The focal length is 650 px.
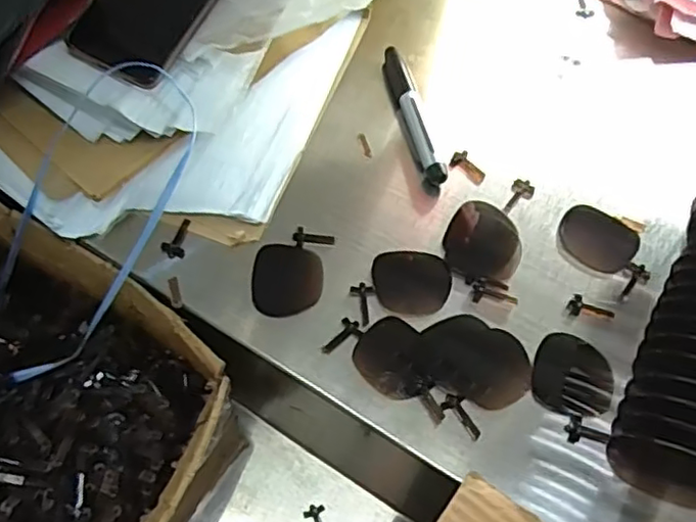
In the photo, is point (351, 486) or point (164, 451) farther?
point (351, 486)

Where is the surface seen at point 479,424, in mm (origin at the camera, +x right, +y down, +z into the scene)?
(79, 100, 404)

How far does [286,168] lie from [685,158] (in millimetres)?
306

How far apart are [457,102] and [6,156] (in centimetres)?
35.2

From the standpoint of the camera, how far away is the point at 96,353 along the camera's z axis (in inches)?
17.76

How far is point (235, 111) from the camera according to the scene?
1.604 feet

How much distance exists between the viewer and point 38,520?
393mm

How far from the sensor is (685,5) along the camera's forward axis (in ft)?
1.93

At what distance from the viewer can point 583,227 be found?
1.615 ft

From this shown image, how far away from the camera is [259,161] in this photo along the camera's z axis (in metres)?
0.48

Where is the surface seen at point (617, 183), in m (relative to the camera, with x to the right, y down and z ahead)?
(0.201, -0.058, 0.516)

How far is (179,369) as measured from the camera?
0.47 meters

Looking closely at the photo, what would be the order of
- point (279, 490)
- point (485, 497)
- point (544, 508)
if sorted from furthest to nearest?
point (279, 490) → point (544, 508) → point (485, 497)

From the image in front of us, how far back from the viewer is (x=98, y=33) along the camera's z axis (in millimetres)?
452

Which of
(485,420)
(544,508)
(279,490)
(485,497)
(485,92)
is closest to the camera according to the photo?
(485,497)

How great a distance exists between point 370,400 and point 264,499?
160 millimetres

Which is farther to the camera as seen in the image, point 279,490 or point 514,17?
point 514,17

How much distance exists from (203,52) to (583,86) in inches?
12.56

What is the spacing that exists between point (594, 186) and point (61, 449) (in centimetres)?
42.6

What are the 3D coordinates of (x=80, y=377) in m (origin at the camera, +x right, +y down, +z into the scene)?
(-0.188, 0.082, 0.439)

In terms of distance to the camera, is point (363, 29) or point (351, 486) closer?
point (351, 486)

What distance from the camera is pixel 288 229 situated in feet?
1.51

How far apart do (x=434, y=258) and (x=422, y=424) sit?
0.383 feet
